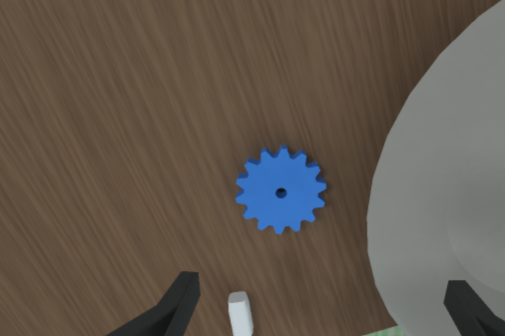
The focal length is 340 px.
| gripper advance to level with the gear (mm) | 61 |
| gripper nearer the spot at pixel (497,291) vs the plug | plug |
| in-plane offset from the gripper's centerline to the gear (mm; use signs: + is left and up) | 22, 21 |
